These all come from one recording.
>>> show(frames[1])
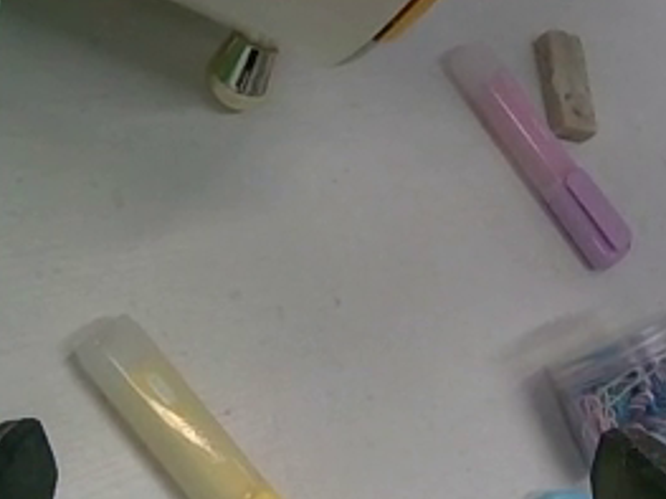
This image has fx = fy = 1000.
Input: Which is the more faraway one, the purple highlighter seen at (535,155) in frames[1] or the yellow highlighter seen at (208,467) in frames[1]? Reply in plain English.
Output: Between the purple highlighter seen at (535,155) in frames[1] and the yellow highlighter seen at (208,467) in frames[1], the object deeper in the scene is the purple highlighter.
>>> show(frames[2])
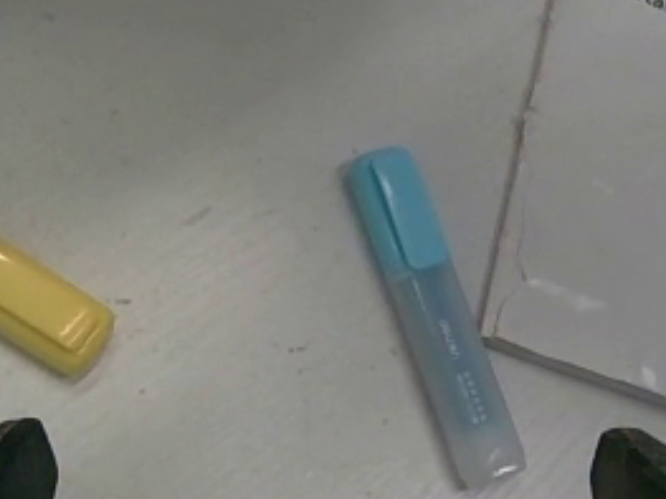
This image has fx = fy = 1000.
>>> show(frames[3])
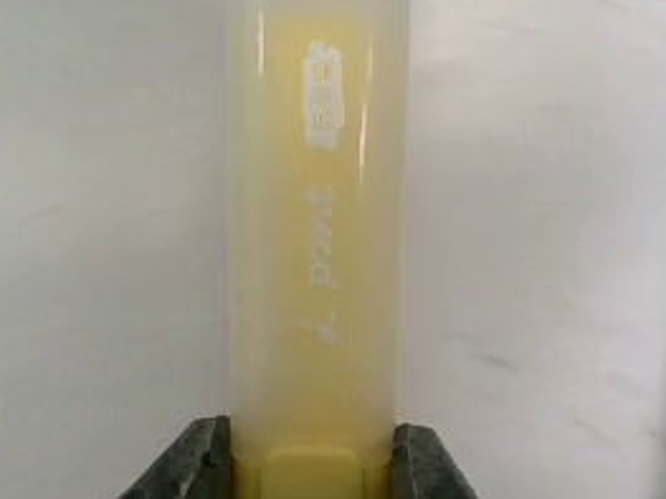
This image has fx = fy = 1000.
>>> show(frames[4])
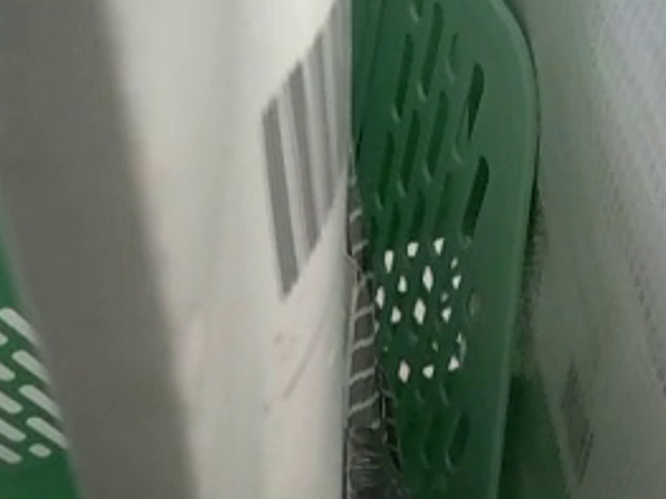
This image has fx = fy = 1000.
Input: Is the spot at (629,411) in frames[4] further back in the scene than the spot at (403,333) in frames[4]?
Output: no
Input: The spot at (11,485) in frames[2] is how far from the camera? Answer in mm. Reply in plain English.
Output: The distance from the camera to the spot at (11,485) in frames[2] comes out to 134 mm.
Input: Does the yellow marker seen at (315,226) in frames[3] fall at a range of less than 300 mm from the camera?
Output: yes
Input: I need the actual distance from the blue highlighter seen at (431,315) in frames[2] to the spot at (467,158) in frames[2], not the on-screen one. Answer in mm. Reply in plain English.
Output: Straight-line distance, the blue highlighter seen at (431,315) in frames[2] to the spot at (467,158) in frames[2]: 67 mm.
